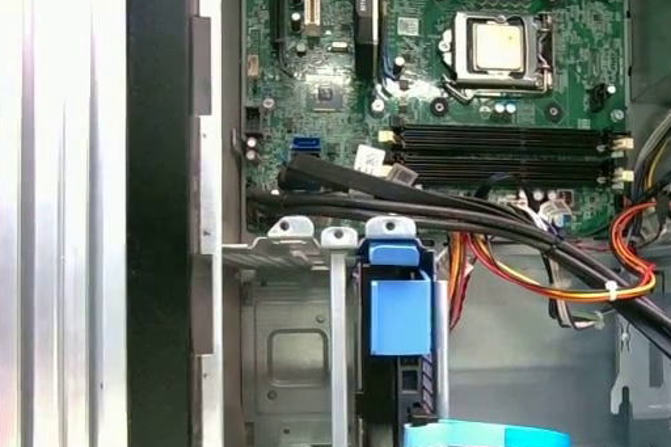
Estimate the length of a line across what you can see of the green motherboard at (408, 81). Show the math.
Real size ≈ 24.3 cm
Edges: (245, 81), (624, 81)
Size in the image = 624 − 245 = 379 px
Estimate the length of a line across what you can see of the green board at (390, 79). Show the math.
Real size ≈ 24.2 cm
Edges: (247, 79), (624, 79)
Size in the image = 624 − 247 = 377 px
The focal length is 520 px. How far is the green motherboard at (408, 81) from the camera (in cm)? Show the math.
Distance = focal length × real size ÷ size in the image = 520 × 24.3 ÷ 379 = 33.3 cm
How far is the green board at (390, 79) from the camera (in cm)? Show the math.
Distance = focal length × real size ÷ size in the image = 520 × 24.2 ÷ 377 = 33.4 cm
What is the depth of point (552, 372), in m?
0.349
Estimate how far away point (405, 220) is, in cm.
18.0
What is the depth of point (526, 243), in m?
0.269
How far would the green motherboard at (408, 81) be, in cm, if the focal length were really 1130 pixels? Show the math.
Distance = focal length × real size ÷ size in the image = 1130 × 24.3 ÷ 379 = 72.5 cm
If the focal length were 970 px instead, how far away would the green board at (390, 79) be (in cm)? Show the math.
Distance = focal length × real size ÷ size in the image = 970 × 24.2 ÷ 377 = 62.3 cm
